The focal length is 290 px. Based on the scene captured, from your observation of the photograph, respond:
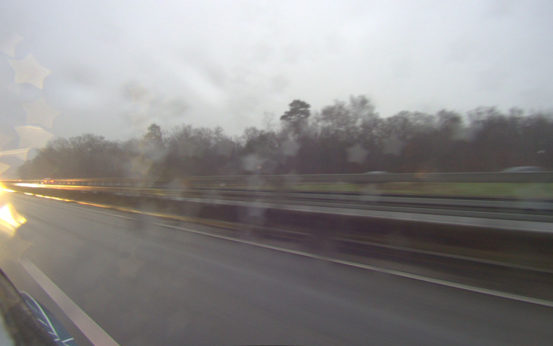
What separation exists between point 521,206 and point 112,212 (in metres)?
13.9

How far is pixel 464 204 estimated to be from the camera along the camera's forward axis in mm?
5417

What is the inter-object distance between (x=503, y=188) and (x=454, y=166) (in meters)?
0.86

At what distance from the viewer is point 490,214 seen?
5120mm

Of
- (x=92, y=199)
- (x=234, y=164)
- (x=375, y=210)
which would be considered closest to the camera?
(x=375, y=210)

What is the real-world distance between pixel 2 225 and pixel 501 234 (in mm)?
13464

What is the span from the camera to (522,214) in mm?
4891

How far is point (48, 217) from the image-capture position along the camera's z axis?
11250mm

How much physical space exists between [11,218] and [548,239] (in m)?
15.9

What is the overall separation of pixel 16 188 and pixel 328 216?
150 ft

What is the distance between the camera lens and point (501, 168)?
520 cm

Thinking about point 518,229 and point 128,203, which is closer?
point 518,229

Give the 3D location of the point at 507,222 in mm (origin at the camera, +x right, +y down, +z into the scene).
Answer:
(4074, 855, 4985)

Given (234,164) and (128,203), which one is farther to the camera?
(234,164)

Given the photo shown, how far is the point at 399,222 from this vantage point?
22.5 ft

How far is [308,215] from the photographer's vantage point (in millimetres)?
8570

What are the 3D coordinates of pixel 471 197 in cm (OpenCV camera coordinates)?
(407, 51, 589)

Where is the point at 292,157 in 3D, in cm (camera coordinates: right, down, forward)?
(422, -283, 5924)

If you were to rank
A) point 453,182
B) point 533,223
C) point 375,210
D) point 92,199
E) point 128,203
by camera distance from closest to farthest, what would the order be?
point 533,223
point 453,182
point 375,210
point 128,203
point 92,199

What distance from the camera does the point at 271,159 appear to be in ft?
184

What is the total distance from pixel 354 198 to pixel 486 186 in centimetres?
251

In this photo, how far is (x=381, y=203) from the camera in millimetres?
6438

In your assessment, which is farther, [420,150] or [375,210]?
[375,210]
